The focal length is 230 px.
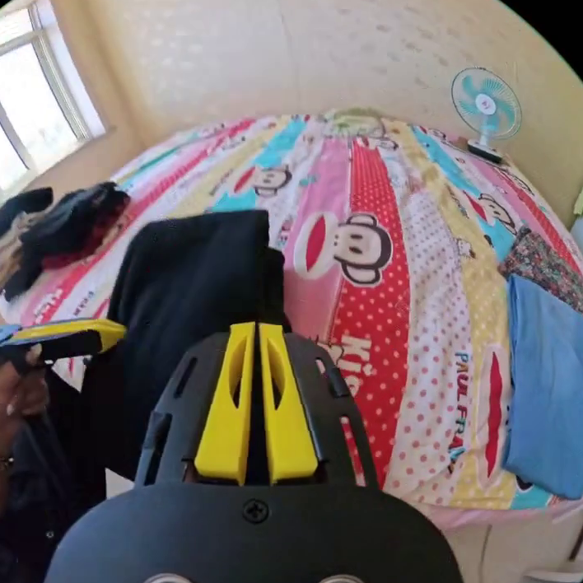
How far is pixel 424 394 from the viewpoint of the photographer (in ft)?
0.728

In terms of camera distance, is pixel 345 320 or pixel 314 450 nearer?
pixel 314 450

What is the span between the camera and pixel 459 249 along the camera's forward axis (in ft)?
1.227

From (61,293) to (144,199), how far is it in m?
0.398

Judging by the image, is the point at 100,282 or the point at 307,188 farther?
the point at 307,188

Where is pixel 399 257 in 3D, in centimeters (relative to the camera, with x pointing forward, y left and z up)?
(36.2, -17.6, 6.0)

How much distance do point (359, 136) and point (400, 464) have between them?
1.087 meters

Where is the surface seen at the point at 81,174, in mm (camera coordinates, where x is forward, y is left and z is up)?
(1018, 1294, 850)

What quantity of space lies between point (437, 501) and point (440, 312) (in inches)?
9.25

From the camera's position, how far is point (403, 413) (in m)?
0.211

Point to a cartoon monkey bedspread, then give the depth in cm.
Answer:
[386,260], 36.1 cm

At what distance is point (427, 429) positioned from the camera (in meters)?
0.195

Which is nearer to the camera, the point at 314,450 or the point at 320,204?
the point at 314,450

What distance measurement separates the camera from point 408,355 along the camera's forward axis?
0.836ft

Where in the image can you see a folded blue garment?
(552, 391)

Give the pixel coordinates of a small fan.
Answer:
(485, 108)

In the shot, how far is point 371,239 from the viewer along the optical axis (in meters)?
0.397

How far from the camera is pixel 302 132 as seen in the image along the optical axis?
3.059 ft

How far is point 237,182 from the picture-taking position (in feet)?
1.959

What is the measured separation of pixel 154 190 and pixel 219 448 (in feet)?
2.757
